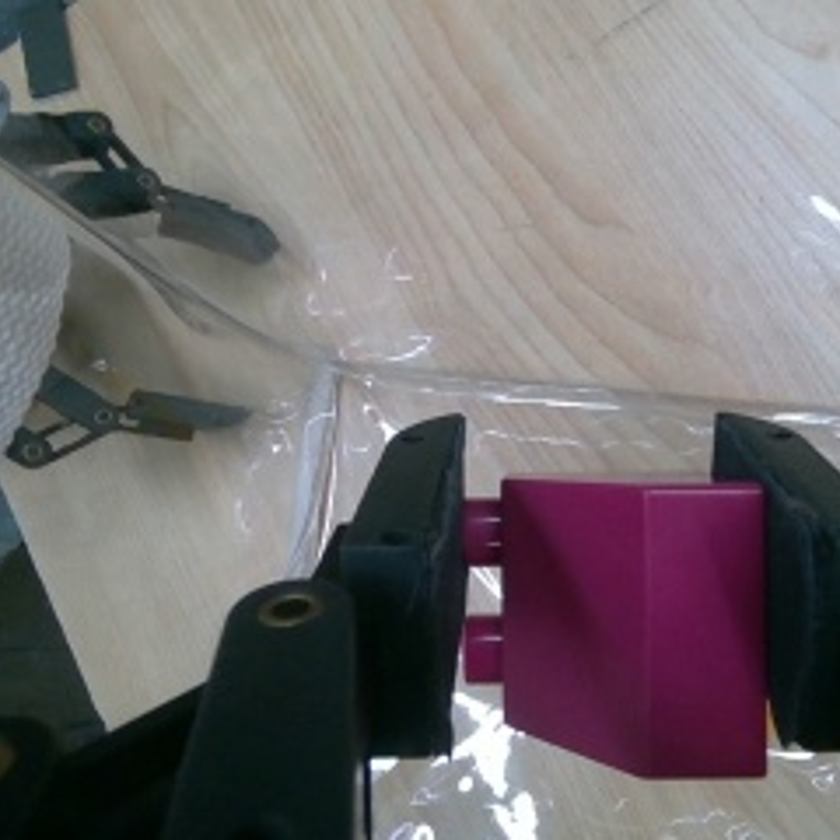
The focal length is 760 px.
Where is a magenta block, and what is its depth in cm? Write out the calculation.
Pixel: (624, 656)
Opposite edges: (616, 484), (616, 764)
Apparent size = 764 - 484 = 280 px
True size ≈ 3.1 cm
Distance from the camera = focal length · true size / apparent size = 760 · 3.1 / 280 = 8.4 cm
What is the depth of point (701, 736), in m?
0.083
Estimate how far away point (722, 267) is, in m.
0.267
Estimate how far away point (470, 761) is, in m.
0.252
